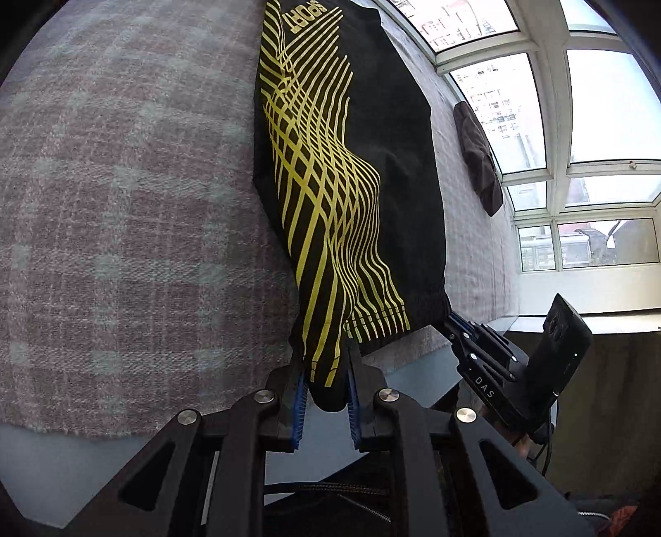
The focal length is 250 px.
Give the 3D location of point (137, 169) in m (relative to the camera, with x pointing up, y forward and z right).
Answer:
(0.048, 0.080, -0.081)

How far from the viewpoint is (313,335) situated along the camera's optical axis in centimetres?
10.5

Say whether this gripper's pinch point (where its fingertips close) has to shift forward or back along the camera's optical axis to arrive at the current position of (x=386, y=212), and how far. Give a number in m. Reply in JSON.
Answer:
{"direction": "forward", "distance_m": 0.060}

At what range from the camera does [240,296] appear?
0.115 metres

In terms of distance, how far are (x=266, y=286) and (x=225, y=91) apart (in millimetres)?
115

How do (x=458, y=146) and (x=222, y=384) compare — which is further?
(x=458, y=146)

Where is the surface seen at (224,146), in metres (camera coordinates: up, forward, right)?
(0.068, 0.109, -0.052)

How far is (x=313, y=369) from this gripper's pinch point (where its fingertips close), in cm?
2.9

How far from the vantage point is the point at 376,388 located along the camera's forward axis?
8.4 cm

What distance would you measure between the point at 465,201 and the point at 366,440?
1.506ft

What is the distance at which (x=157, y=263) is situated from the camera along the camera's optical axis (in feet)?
0.290

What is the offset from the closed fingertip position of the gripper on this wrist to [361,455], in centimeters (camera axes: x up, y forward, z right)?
(-11.0, 4.3, 2.9)

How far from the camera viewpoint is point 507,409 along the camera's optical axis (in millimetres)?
137

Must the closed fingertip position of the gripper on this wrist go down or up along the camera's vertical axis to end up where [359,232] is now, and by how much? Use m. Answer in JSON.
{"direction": "up", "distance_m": 0.063}

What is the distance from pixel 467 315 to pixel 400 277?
253mm

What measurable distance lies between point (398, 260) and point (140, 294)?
17.5 cm

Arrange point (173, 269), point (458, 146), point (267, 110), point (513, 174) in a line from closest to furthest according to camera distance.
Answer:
point (173, 269) < point (267, 110) < point (458, 146) < point (513, 174)

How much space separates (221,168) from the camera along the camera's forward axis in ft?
0.356

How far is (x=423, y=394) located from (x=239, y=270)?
242 mm

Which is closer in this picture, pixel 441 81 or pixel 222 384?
pixel 222 384

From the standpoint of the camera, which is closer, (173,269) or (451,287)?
(173,269)

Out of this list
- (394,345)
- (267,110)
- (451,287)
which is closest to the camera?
(267,110)

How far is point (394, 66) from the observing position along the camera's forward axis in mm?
229

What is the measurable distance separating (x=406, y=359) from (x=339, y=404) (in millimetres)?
137

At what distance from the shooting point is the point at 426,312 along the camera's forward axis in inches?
8.05

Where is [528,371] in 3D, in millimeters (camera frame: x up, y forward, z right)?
(-82, 164, 181)

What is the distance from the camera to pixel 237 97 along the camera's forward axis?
0.365ft
